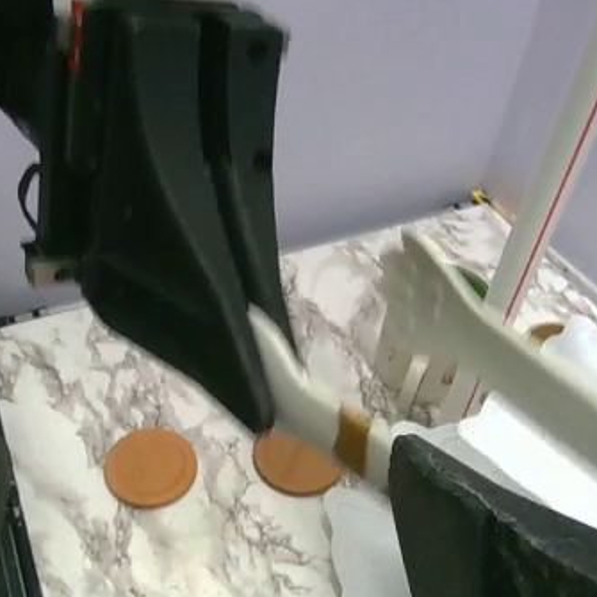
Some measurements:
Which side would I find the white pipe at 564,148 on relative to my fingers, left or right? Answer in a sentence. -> Aligning the TCP with the white pipe at 564,148 requires a shift to the right.
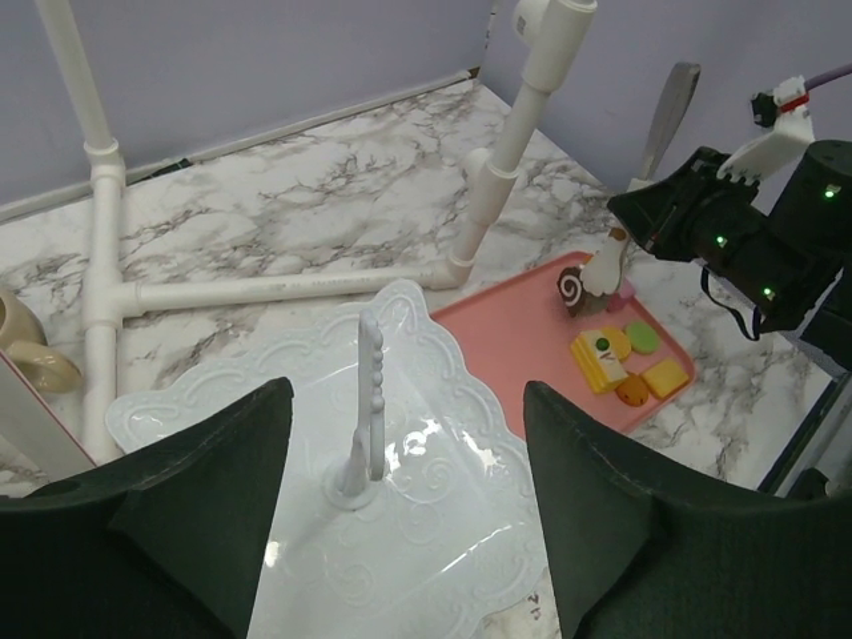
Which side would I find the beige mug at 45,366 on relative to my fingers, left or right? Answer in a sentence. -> Aligning the TCP with the beige mug at 45,366 requires a shift to the left.
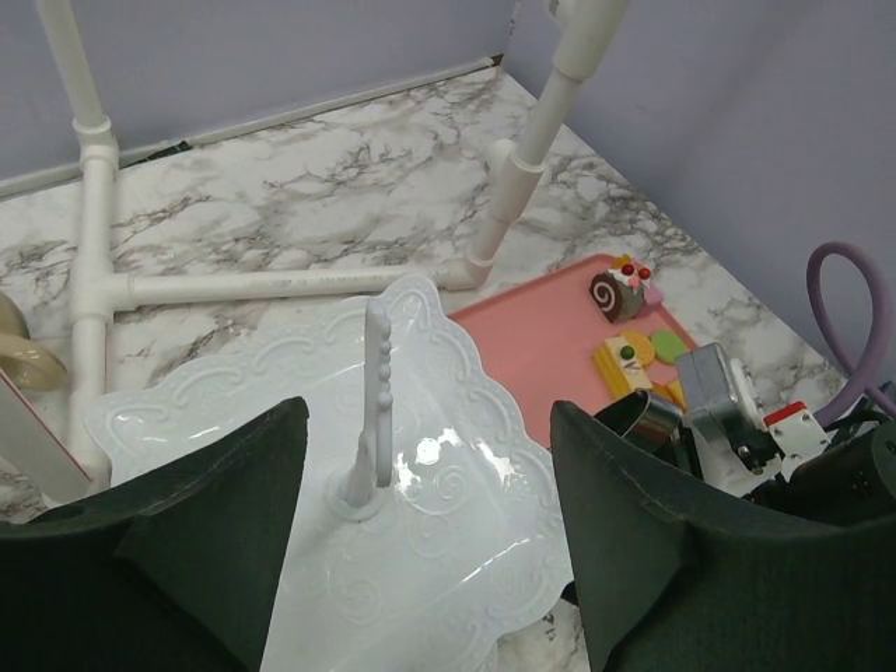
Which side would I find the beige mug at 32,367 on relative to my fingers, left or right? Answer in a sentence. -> Aligning the TCP with the beige mug at 32,367 requires a shift to the left.
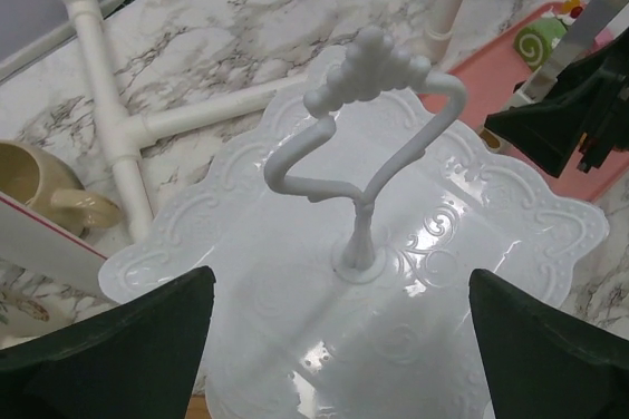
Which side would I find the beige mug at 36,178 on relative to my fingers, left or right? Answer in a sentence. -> Aligning the TCP with the beige mug at 36,178 requires a shift to the left.
